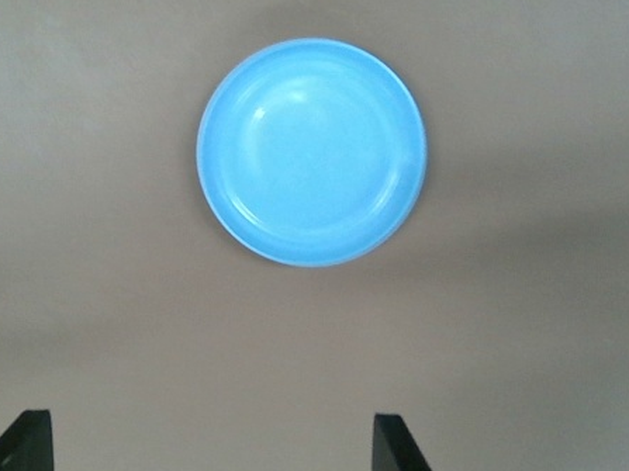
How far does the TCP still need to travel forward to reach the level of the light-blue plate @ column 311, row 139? Still 33.4 centimetres.
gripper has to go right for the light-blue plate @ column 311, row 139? Yes
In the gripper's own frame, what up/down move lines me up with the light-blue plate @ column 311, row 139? It's 9.9 centimetres up in the gripper's frame.
